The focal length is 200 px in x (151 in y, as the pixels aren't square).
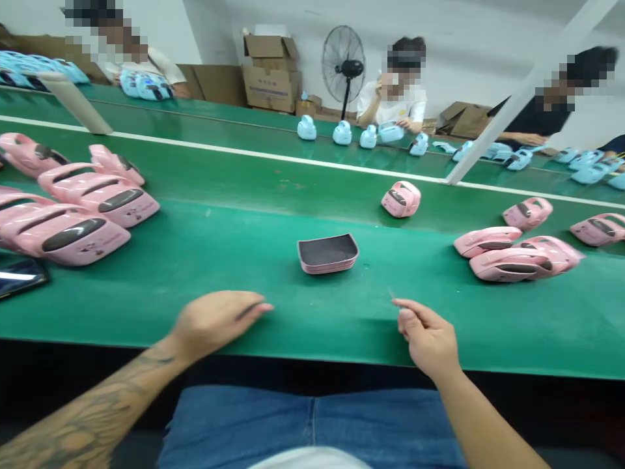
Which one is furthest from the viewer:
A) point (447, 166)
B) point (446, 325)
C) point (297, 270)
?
point (447, 166)

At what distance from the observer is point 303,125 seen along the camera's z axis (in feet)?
3.072

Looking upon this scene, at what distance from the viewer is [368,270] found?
430 millimetres

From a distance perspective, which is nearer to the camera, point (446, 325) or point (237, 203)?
point (446, 325)

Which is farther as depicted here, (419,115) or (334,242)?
(419,115)

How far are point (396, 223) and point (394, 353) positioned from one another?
427mm

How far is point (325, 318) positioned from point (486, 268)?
36.4cm

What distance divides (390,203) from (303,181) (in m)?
0.312

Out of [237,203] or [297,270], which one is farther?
[237,203]

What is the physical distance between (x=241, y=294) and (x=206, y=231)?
0.251 m

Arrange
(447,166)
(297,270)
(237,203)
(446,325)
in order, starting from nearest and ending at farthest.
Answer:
(446,325)
(297,270)
(237,203)
(447,166)

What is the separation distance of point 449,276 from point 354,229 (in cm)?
26.5

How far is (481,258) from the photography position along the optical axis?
0.402m

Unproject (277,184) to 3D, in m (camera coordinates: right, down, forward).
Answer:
(-0.107, -0.213, 0.685)

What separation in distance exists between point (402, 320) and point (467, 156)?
772 millimetres

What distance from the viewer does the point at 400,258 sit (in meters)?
0.455

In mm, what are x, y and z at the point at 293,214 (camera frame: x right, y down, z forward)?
(-47, -71, 552)

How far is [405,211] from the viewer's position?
54.4 centimetres

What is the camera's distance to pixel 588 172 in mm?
896

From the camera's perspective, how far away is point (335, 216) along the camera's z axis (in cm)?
55.9

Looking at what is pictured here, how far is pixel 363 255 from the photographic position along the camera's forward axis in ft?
1.511

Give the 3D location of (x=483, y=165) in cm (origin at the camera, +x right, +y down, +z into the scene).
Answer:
(97.2, -51.9, 102.6)

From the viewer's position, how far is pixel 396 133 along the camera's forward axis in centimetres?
91.0
